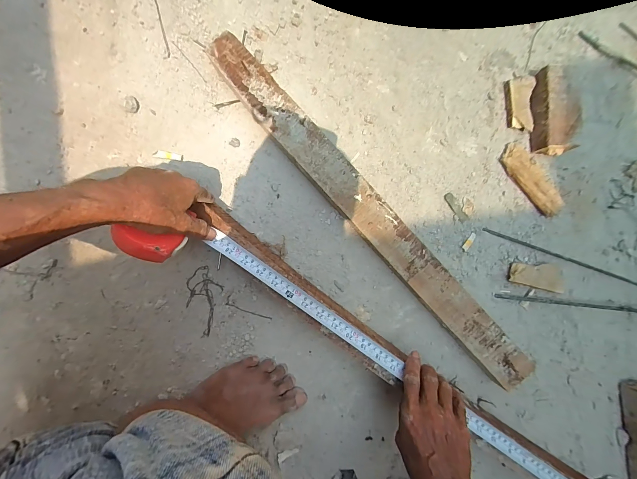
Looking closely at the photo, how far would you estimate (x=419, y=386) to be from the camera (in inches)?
14.60

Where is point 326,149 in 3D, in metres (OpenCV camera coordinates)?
(0.013, -0.137, 0.433)

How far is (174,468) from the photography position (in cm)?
11.6

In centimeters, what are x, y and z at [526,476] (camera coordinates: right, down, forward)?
(30.2, 34.4, 41.0)

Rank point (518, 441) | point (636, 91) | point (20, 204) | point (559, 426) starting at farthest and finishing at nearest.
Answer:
1. point (636, 91)
2. point (559, 426)
3. point (518, 441)
4. point (20, 204)

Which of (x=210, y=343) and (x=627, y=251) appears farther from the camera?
(x=627, y=251)

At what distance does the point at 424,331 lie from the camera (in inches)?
18.69

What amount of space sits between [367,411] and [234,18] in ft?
2.262

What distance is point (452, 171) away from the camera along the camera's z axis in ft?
1.621

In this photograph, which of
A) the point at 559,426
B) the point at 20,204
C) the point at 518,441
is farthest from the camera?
the point at 559,426

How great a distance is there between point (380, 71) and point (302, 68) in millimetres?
136

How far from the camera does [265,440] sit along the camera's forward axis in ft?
1.404

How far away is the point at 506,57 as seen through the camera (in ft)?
1.701

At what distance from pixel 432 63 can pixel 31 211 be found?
58.6 cm

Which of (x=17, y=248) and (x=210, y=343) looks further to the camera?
(x=210, y=343)

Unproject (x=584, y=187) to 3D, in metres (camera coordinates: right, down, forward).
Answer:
(0.488, -0.095, 0.520)

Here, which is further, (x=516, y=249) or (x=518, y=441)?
(x=516, y=249)

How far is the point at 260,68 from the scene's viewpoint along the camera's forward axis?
43.1 cm

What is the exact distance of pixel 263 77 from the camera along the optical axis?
1.416 feet

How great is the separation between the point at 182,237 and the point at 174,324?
17.5 centimetres

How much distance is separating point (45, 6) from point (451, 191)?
2.440 ft

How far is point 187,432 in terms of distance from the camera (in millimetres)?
149

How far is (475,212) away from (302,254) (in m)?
0.309
